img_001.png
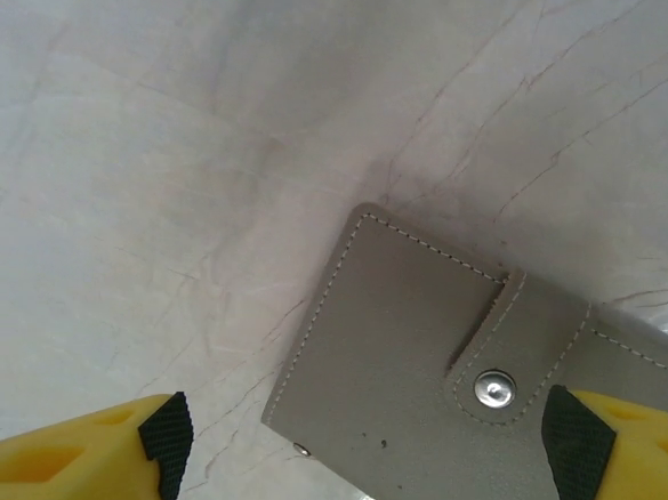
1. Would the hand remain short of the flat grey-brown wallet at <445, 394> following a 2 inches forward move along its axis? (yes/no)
no
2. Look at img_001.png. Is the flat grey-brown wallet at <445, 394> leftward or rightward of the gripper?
right
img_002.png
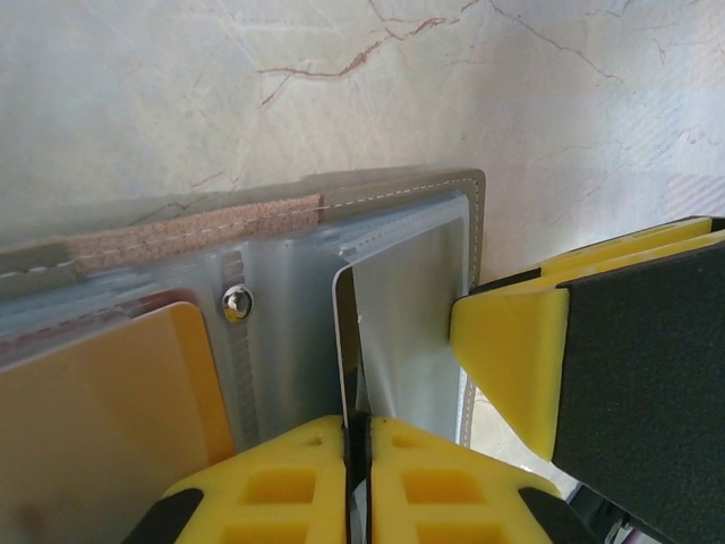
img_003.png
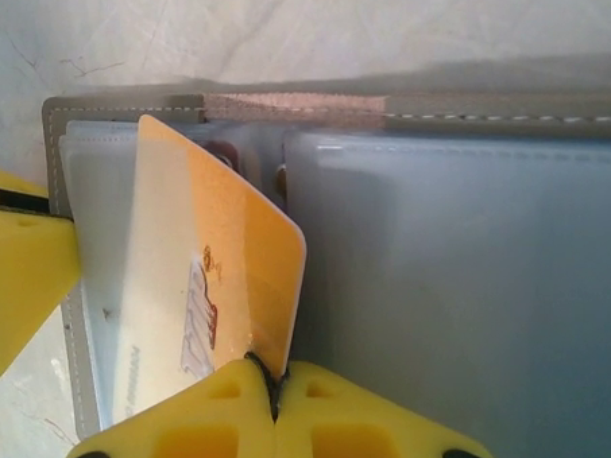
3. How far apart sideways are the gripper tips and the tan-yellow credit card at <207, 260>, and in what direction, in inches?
left: 0.5
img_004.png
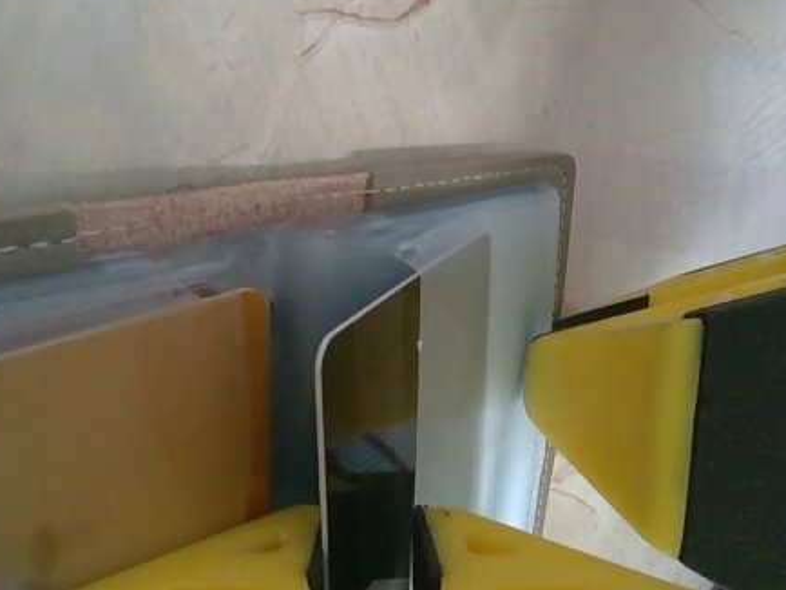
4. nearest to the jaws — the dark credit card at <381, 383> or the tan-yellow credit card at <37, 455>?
dark credit card
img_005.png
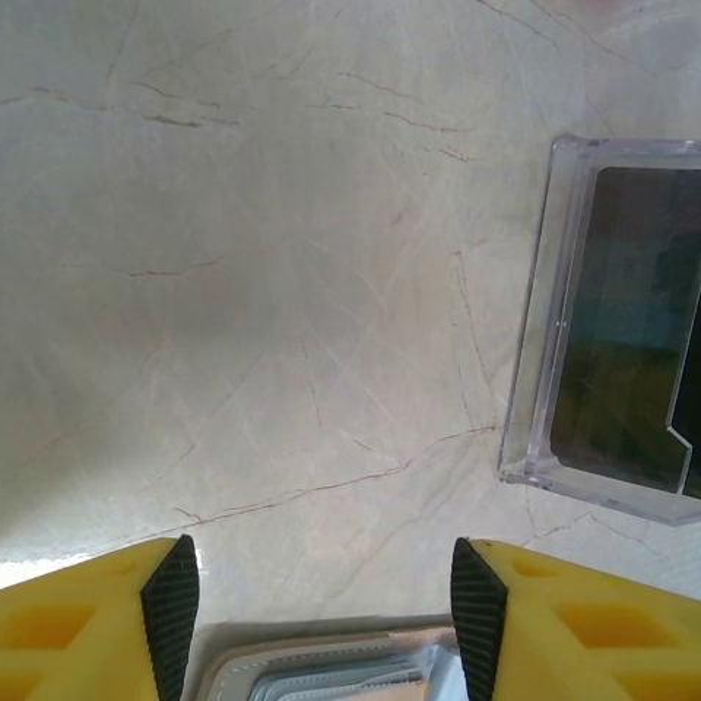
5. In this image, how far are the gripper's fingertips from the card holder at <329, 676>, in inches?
2.7
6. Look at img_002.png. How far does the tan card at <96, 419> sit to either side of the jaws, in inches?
left: 1.4
